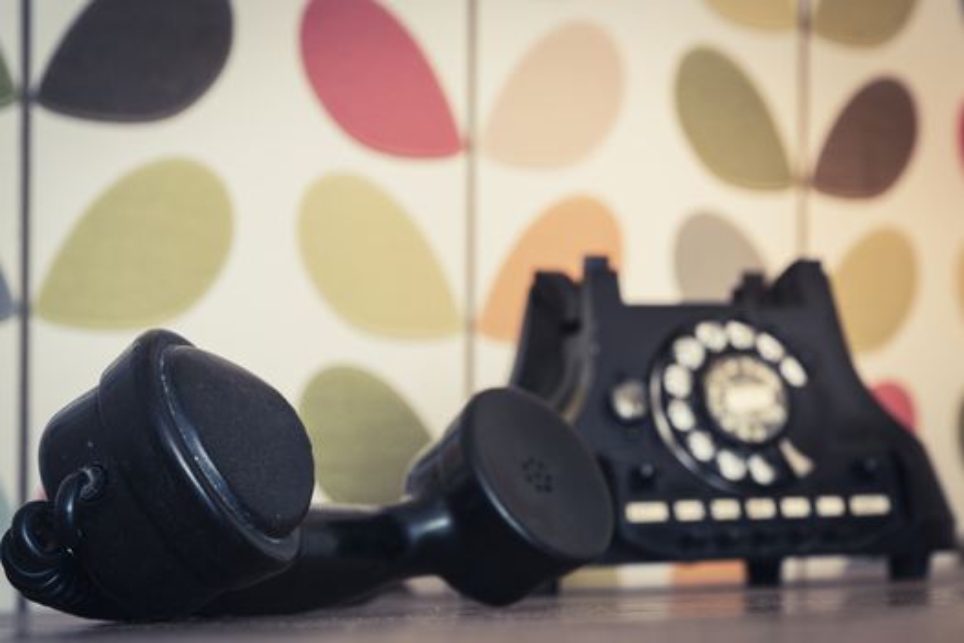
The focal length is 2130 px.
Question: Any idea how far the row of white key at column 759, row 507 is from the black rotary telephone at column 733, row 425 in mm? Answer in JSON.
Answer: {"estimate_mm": 44}

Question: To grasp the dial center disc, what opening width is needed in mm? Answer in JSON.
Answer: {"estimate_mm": 47}

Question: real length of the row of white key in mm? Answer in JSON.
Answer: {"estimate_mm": 125}

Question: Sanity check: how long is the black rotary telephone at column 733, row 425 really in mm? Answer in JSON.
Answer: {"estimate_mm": 233}

